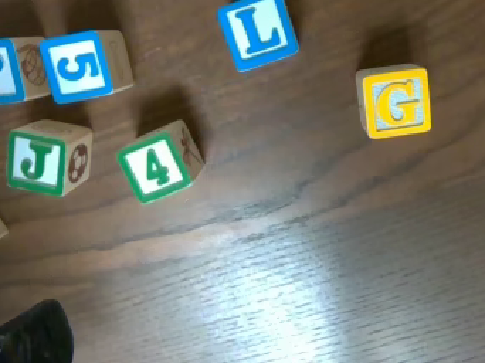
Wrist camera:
Question: If a detector's box slid from the wooden cube seen at column 51, row 145 onto the wooden block seen at column 394, row 92 by mistake, did it slide left or right?
(1) right (2) left
Answer: 1

Question: Which way should the wrist shift in the image, right or left, to go from hovering above the wooden block seen at column 394, row 92 to hovering above the wooden cube seen at column 51, row 145?
(1) right (2) left
Answer: 2

